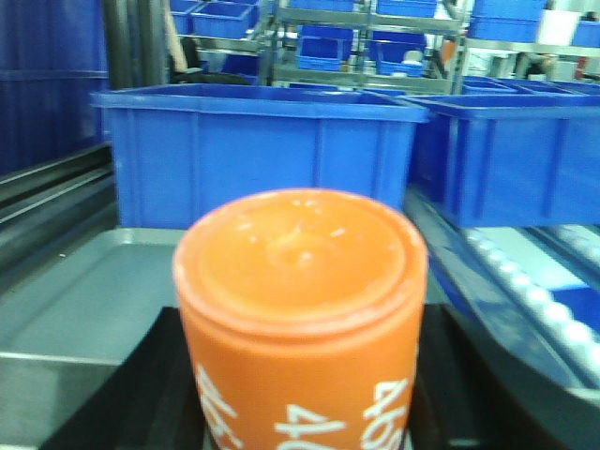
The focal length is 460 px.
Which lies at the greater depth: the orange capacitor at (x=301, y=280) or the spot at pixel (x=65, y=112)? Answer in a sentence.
Of the orange capacitor at (x=301, y=280) and the spot at pixel (x=65, y=112), the camera is farther from the spot at pixel (x=65, y=112).
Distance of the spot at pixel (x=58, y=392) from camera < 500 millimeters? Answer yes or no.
yes
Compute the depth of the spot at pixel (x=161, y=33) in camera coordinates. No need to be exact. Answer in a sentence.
Looking through the camera, the spot at pixel (x=161, y=33) is about 942 millimeters away.
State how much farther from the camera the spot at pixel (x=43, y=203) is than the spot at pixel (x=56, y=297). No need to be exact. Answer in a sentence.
The spot at pixel (x=43, y=203) is farther from the camera than the spot at pixel (x=56, y=297) by 207 millimeters.
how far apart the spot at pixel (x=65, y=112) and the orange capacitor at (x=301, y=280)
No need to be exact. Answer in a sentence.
A straight line from the spot at pixel (x=65, y=112) to the orange capacitor at (x=301, y=280) would be 962 millimeters long.
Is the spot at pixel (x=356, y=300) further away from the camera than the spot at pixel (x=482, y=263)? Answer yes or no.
no
